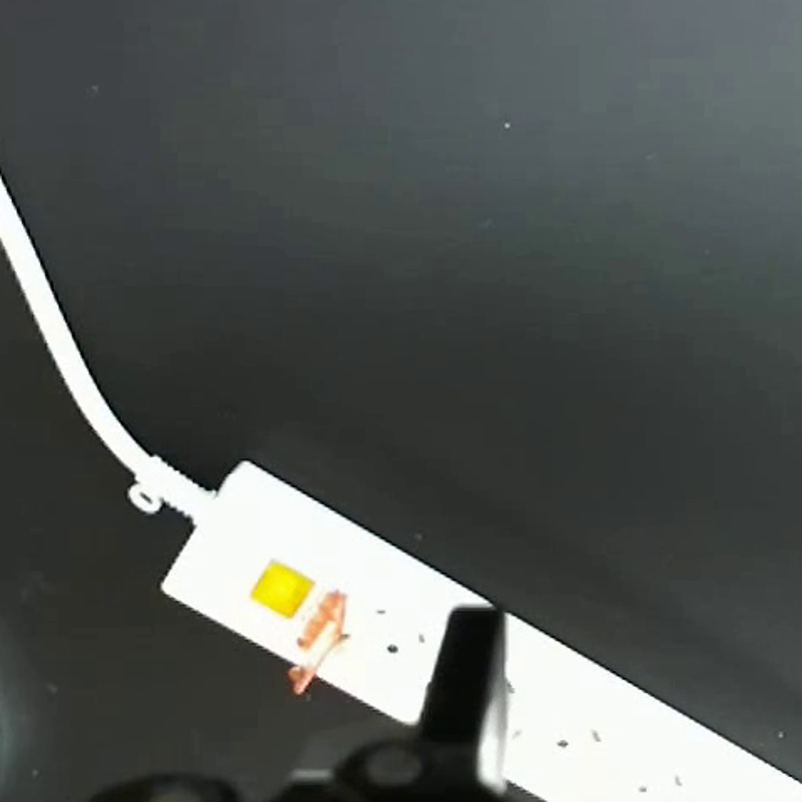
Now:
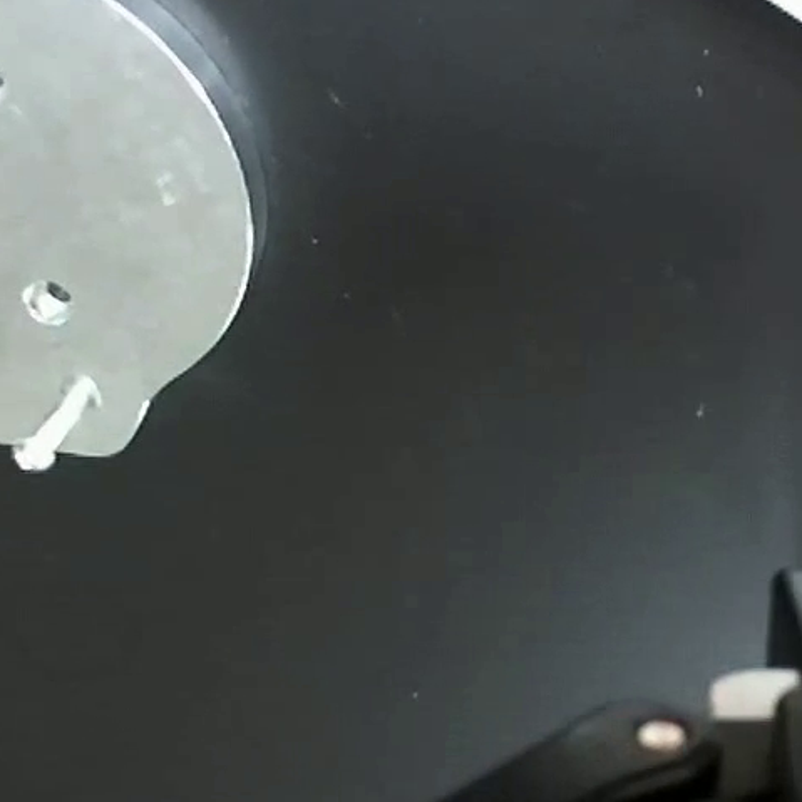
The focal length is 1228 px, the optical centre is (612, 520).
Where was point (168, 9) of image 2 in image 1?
out of view
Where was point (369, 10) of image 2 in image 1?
[77, 637]
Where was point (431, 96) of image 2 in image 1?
[120, 688]
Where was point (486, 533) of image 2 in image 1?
out of view
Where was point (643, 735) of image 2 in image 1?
on the gripper
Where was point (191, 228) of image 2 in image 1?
out of view
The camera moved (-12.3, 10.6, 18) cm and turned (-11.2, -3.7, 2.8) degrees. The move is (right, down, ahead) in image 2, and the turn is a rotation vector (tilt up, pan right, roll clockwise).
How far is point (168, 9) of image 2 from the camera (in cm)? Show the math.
Match in image 1: out of view, so can't triangulate
Depth by eye ≈ 36.0 cm
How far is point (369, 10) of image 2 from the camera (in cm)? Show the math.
Match in image 1: (77, 637)
Lens distortion: small
Without the rotation = (77, 637) rotated by (11.2, 3.7, -2.8) degrees = (170, 420)
Disparity in y = 420 - 10 = 410 px
Pixels from centre = 420 - 520 = -100 px
Depth = (focal length · move down - pixels from centre · move ahead) / disparity = (1228 · 10.6 - (-100) · 18) / 410 = (13016.8 - (-1800)) / 410 = 14816.8 / 410 = 36.1 cm
